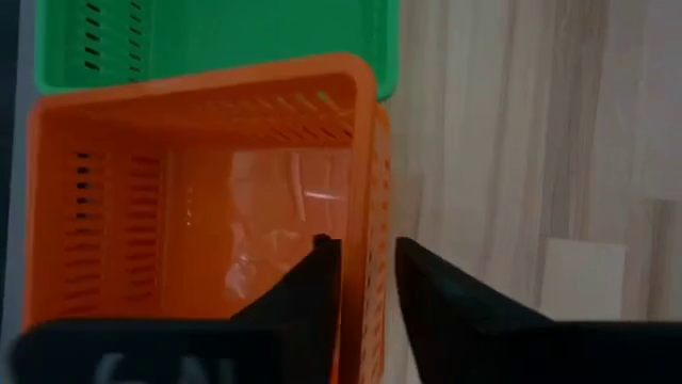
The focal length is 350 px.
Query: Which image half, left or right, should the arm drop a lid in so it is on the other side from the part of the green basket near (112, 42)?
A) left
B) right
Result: B
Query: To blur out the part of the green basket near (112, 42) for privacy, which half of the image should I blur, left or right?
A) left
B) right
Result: A
